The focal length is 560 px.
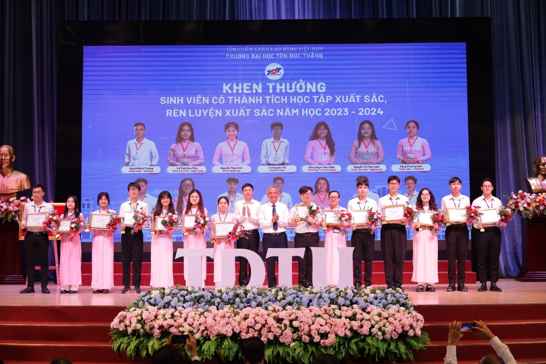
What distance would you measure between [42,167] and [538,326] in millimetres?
9228

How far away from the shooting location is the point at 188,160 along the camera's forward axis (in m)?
10.2

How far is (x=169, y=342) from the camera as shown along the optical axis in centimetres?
469

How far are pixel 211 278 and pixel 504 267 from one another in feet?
18.8

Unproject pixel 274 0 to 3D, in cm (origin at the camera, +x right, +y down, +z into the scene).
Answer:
(2, -374, 1161)

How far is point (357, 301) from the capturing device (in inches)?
225

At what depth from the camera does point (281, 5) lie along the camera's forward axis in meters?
11.7

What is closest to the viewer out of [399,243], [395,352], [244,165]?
[395,352]

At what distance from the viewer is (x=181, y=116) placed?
10.3 meters

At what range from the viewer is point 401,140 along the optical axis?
1017 cm

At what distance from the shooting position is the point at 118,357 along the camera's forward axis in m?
5.73

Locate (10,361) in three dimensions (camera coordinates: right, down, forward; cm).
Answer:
(-268, 183, 577)

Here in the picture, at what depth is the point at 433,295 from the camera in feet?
24.3

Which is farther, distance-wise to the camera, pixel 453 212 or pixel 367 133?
pixel 367 133

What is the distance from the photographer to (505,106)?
11.2 metres

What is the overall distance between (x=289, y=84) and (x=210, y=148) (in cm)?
185

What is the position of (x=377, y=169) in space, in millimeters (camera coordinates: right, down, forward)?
(1874, -231, 10141)

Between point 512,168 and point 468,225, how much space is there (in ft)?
12.3

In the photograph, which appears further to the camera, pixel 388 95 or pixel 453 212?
pixel 388 95

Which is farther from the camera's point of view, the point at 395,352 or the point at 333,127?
the point at 333,127

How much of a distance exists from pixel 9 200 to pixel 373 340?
649cm

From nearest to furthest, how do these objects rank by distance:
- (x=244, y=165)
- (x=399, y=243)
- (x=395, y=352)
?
(x=395, y=352) → (x=399, y=243) → (x=244, y=165)

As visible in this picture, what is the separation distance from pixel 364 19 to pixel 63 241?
6535 millimetres
